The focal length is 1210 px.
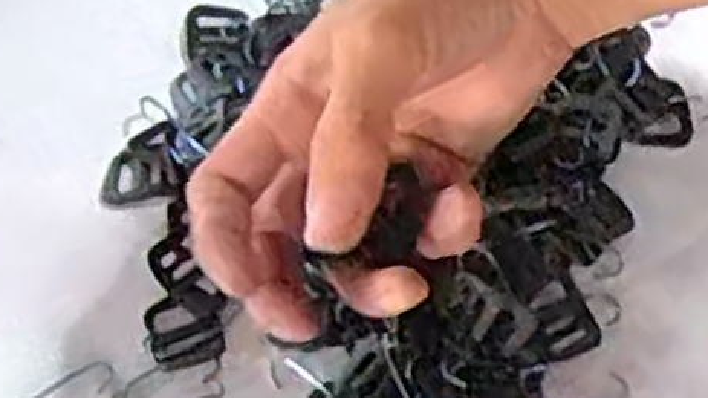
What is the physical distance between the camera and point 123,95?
488 mm

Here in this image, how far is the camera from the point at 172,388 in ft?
1.383

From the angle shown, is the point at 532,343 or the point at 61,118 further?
the point at 61,118

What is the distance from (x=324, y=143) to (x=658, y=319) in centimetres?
19.3

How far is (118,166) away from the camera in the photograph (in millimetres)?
467

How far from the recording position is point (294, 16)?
1.655ft

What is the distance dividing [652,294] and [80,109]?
234 millimetres

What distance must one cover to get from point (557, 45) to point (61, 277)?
0.667 feet

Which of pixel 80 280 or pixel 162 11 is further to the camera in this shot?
pixel 162 11

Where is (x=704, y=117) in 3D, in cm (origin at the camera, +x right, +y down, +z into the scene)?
(13.9, -3.2, 47.4)

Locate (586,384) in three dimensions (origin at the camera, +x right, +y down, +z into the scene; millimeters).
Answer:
(83, 66, 425)

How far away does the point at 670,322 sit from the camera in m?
0.441

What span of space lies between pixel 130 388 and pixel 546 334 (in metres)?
0.149

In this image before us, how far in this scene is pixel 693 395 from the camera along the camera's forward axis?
0.430 meters

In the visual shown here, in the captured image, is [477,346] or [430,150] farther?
[477,346]

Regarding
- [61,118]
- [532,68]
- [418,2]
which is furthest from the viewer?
[61,118]

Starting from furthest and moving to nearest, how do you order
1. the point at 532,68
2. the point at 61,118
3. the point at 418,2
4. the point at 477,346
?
1. the point at 61,118
2. the point at 477,346
3. the point at 532,68
4. the point at 418,2

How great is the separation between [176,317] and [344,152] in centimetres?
15.8

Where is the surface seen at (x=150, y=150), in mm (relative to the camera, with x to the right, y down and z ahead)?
(-79, -19, 471)

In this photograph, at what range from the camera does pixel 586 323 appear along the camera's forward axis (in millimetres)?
436

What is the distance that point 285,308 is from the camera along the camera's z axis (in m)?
0.327

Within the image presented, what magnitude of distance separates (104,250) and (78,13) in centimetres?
12.0

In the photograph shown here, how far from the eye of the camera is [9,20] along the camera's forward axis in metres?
0.511
